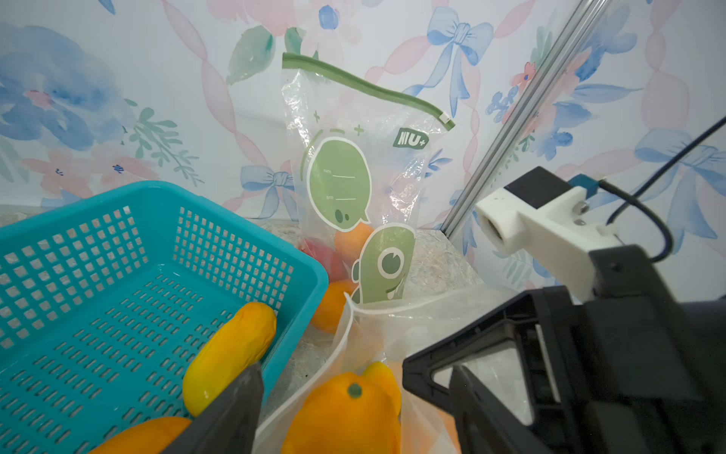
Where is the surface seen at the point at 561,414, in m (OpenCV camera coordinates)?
(0.076, 0.064, 0.095)

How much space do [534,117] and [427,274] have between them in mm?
420

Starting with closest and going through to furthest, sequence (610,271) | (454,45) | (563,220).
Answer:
(610,271) → (563,220) → (454,45)

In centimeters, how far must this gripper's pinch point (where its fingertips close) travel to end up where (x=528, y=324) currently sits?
8.1

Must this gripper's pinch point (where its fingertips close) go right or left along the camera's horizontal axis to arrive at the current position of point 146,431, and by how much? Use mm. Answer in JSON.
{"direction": "left", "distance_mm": 167}

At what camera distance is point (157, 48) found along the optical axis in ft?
1.07

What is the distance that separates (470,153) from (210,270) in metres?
0.61

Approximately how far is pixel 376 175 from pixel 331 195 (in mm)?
91

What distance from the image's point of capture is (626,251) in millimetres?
89

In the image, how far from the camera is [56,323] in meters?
0.26

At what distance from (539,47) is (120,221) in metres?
0.77

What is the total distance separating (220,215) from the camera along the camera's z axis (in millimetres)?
319

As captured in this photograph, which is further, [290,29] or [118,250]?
[290,29]

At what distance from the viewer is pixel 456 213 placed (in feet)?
2.42

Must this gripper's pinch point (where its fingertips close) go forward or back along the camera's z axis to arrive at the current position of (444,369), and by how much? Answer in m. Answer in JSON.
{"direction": "forward", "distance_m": 0.041}

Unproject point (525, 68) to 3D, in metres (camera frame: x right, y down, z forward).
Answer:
(0.357, -0.325, 0.540)

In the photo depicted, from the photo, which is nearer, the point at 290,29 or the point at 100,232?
the point at 100,232

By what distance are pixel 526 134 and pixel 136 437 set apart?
787mm

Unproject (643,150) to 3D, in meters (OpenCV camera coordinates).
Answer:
(0.489, -0.129, 0.433)

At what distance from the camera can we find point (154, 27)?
313 millimetres

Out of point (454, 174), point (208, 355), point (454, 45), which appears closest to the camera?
point (208, 355)

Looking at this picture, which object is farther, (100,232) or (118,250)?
(118,250)

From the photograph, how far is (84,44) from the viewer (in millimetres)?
299

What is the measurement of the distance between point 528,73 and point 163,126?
70.4 cm

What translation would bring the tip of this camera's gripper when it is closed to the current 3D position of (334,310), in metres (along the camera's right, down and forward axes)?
(-0.030, 0.046, 0.235)

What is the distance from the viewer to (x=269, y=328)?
11.48 inches

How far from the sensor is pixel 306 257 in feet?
1.03
